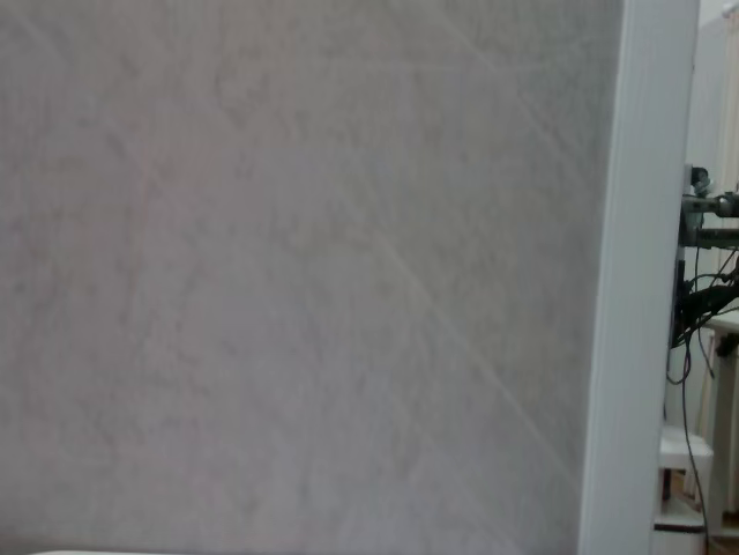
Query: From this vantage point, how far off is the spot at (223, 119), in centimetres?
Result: 56.0 cm
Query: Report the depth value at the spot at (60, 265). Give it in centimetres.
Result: 55.0 cm
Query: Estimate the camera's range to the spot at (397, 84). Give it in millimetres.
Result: 568 mm
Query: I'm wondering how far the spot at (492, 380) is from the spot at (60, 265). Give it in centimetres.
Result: 35.6 cm
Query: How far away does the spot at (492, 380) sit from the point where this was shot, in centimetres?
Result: 58.0 cm
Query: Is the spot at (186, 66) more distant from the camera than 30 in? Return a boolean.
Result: False
